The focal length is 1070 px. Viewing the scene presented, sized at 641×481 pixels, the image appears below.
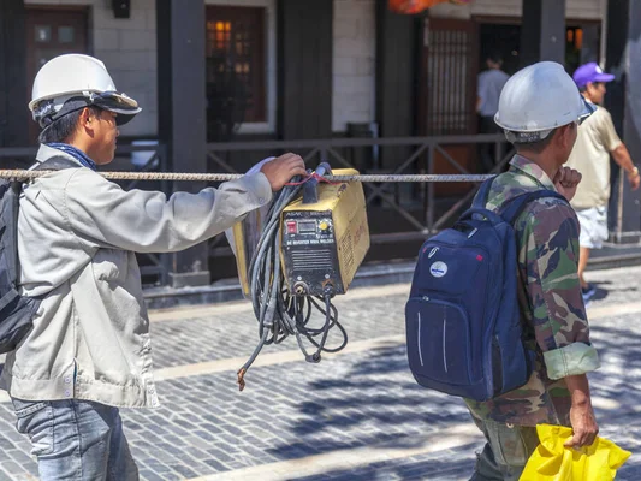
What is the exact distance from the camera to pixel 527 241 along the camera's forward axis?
10.3 ft

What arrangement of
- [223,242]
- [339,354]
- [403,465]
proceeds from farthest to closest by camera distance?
[223,242] → [339,354] → [403,465]

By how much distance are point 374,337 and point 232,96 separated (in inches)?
219

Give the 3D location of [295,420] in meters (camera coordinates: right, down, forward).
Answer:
(-0.14, 0.98, 5.87)

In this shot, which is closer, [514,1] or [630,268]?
[630,268]

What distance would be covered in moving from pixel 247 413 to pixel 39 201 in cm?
309

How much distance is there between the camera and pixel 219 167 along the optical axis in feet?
38.4

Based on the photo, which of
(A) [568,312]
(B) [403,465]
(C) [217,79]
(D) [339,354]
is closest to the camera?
(A) [568,312]

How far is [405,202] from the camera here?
45.1ft

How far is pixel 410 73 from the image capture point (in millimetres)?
13761

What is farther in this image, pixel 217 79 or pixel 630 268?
pixel 217 79

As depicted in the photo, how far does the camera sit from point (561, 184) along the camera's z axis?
348 cm

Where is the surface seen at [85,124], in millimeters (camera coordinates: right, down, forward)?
(-707, -350, 3230)

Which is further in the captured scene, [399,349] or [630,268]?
[630,268]

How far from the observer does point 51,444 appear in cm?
313

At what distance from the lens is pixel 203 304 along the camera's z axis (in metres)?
8.67

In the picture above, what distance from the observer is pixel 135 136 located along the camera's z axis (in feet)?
39.2

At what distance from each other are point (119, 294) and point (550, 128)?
4.53 ft

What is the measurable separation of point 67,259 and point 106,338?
10.2 inches

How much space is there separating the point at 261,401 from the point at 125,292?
10.2 ft

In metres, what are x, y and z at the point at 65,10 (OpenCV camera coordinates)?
(-2.74, -2.47, 11.50)

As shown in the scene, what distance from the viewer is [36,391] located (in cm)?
311

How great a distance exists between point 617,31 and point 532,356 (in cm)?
812
